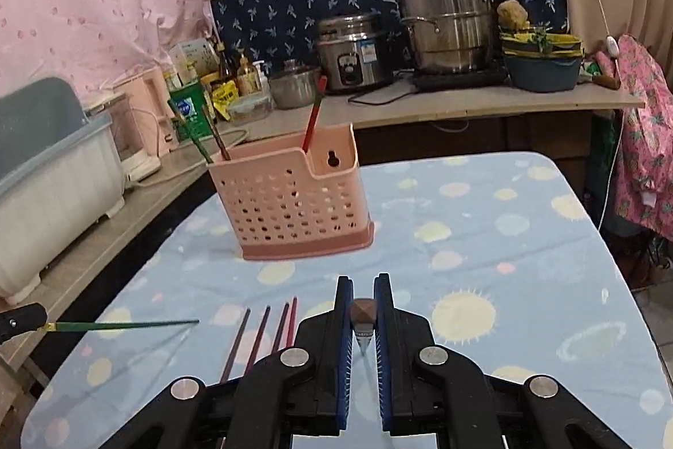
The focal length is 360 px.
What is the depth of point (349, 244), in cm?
44.9
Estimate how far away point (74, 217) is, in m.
0.463
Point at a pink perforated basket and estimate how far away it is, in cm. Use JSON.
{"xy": [288, 201], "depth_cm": 42.1}
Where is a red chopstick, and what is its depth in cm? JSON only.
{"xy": [320, 95], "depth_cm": 41.9}
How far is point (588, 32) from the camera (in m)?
0.972
